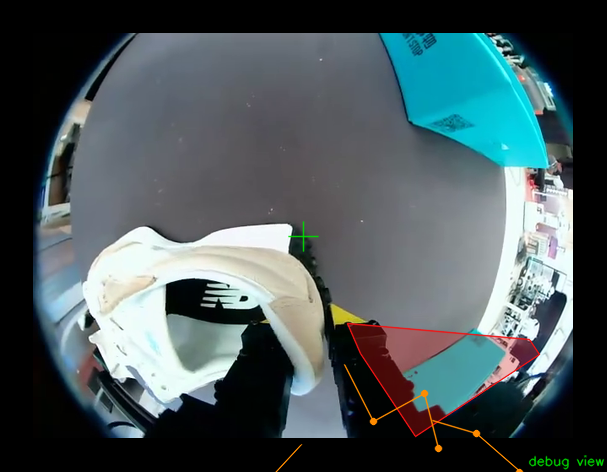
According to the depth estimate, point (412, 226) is 17.7 cm from the camera.
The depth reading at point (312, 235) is 16.1 cm.
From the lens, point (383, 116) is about 14.6 cm away.
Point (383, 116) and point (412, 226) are 12.6 cm apart.
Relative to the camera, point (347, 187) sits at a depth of 15.7 cm.
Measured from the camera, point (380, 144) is 15.2 cm away.
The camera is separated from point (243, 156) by 13.7 cm.
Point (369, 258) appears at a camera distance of 17.6 cm.
